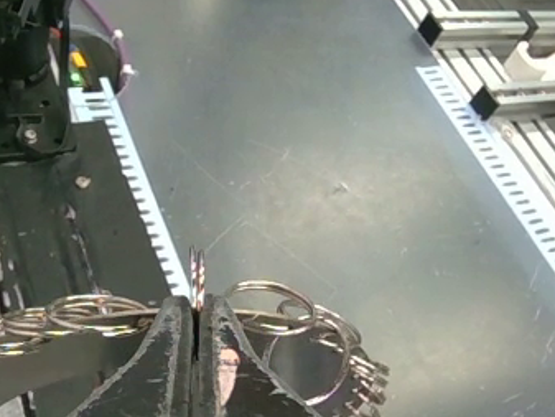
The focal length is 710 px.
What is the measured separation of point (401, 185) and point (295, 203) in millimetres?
113

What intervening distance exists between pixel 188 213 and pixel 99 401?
0.46m

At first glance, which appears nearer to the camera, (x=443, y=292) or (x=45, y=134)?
(x=45, y=134)

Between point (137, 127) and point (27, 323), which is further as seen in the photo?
point (137, 127)

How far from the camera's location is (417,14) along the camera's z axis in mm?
832

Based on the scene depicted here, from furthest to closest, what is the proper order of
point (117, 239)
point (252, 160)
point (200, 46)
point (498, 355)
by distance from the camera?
point (200, 46) > point (252, 160) > point (498, 355) > point (117, 239)

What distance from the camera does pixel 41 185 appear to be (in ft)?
1.68

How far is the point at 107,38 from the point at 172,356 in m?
0.57

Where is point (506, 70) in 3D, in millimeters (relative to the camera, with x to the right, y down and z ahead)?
(254, -155, 833)

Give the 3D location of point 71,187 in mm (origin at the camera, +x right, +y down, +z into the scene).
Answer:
(-155, -16, 520)

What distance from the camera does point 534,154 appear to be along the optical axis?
0.75m

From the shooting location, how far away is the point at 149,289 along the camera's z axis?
49.1cm

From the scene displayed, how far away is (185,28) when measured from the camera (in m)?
0.68

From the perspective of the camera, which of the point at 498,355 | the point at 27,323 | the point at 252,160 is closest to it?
the point at 27,323

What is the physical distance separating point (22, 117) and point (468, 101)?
1.516 ft

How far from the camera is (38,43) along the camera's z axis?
1.734 feet

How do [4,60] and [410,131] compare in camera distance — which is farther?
[410,131]

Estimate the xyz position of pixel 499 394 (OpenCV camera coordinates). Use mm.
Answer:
(164, 140, 548)

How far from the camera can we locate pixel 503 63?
2.762 feet

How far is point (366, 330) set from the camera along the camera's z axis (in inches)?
21.20

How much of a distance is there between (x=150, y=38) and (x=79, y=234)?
23.8 cm

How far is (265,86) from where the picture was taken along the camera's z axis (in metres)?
0.67

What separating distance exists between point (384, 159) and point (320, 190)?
8.7cm
